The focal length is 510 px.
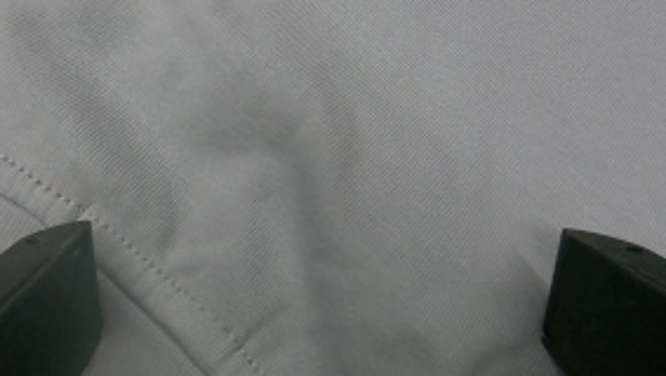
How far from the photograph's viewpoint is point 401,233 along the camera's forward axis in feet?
0.390

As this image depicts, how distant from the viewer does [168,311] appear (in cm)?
10.7

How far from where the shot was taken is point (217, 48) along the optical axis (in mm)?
136

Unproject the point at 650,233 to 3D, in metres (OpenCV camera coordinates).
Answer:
(0.068, 0.010, 0.117)

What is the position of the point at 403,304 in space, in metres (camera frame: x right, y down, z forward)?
(0.015, 0.026, 0.114)

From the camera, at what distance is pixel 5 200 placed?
0.114 metres

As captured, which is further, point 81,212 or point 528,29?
point 528,29

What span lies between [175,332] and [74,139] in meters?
0.057

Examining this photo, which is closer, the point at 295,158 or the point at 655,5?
the point at 295,158

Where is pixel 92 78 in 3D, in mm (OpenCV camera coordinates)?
(-64, -29, 132)

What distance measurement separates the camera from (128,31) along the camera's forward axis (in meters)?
0.137

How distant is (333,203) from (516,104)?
6.0 centimetres

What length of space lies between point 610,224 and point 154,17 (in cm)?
12.5

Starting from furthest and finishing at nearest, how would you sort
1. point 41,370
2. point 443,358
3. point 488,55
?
point 488,55
point 443,358
point 41,370

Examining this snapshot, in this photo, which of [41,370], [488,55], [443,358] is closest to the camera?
[41,370]

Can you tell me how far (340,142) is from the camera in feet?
0.410

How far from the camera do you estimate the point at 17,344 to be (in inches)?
2.51

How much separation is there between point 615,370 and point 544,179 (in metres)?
0.049

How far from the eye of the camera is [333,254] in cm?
11.9

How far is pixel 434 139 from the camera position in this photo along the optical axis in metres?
0.125

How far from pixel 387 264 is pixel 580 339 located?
0.131ft

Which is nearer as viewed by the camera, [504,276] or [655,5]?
[504,276]

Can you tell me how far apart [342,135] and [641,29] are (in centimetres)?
8.8
